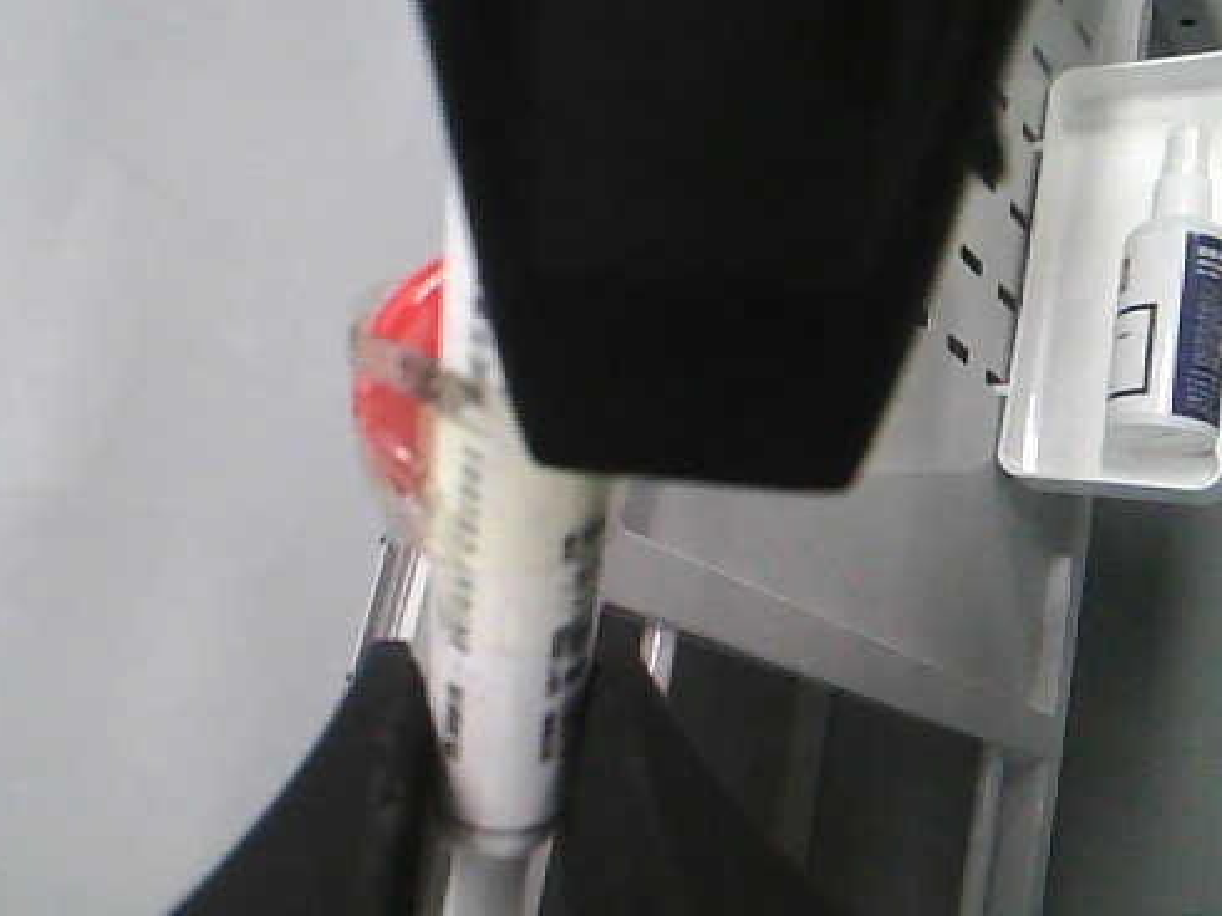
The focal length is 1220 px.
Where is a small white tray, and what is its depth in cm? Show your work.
Position in the image: (1063, 426)
Opposite edges: (1112, 497), (1161, 59)
Span in the image = sqrt((1161 - 1112)**2 + (497 - 59)**2) = 441 px
Actual span ~ 19.5 cm
Depth = focal length * actual span / span in the image = 1220 * 19.5 / 441 = 53.9 cm
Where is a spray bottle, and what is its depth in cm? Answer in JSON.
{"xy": [1166, 314], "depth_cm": 48.6}
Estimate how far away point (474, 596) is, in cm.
10.8
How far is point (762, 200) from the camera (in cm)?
7.2
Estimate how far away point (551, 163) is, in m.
0.07
